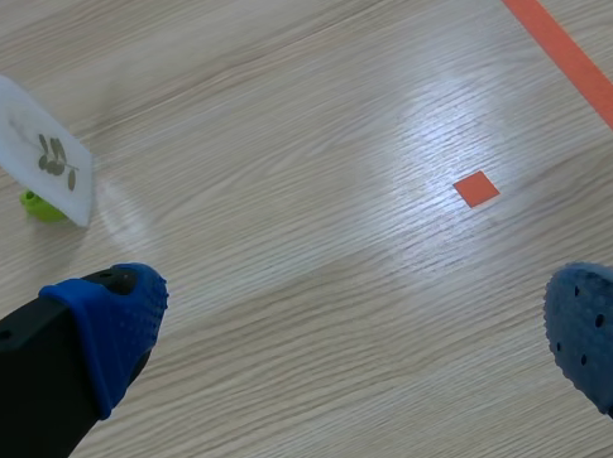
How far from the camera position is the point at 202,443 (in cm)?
27.5

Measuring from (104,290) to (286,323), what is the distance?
211 millimetres

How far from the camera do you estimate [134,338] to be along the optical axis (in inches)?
3.83

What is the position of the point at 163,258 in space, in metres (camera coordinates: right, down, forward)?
(-0.094, 0.020, 0.329)

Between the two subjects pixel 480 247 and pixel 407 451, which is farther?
pixel 480 247

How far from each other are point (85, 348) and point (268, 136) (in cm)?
28.0

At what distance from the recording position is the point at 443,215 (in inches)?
11.93

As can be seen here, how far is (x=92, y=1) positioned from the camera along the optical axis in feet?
1.465

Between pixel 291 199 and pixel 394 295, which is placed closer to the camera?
pixel 394 295

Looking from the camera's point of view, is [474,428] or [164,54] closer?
[474,428]

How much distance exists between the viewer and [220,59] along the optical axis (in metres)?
0.390

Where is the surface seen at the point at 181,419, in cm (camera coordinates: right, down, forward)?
(-7.3, 11.1, 28.3)

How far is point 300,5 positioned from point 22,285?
0.291 metres

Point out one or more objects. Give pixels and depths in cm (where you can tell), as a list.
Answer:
- small orange-red tape square (477, 188): 30.6 cm
- small lime-green block (38, 205)

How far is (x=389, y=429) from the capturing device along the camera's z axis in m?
0.259

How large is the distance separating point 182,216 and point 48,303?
26.0 centimetres

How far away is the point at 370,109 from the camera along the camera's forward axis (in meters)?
0.345

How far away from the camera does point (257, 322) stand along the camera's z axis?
29.8 centimetres
